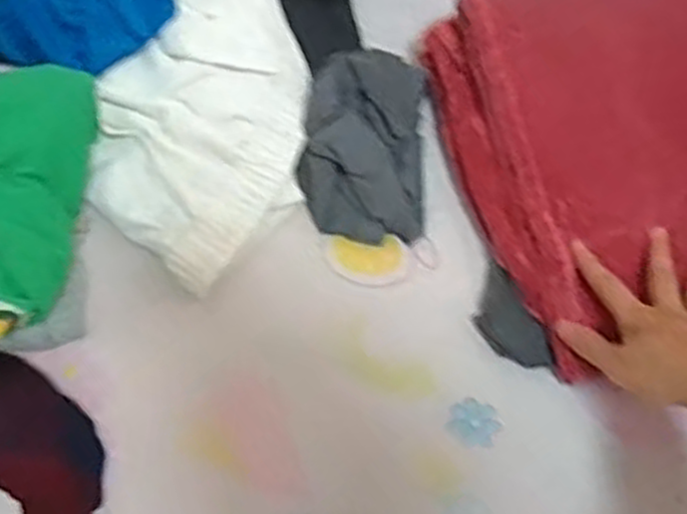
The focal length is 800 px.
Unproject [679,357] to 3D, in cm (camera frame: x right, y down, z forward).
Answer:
(20.3, 6.3, 52.7)

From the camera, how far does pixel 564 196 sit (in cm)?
63.3

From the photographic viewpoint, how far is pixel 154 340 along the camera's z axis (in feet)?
2.004

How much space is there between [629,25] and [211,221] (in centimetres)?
34.3

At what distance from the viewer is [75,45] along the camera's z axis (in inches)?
24.23

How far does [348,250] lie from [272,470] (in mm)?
184

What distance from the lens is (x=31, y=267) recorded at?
53.1 centimetres

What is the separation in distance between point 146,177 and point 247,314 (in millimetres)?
134

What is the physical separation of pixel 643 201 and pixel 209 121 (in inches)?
13.10

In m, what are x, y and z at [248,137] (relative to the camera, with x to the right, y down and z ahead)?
(-0.077, -0.093, 0.624)

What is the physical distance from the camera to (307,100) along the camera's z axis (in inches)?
25.56

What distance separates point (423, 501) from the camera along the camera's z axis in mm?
610

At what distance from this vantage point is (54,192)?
0.561 meters

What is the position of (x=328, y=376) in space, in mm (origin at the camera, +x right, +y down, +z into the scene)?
(-14, 93, 621)

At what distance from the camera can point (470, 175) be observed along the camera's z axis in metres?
0.643

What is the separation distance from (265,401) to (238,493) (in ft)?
0.238

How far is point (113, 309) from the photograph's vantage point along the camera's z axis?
0.609 m

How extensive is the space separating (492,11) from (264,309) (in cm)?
28.0
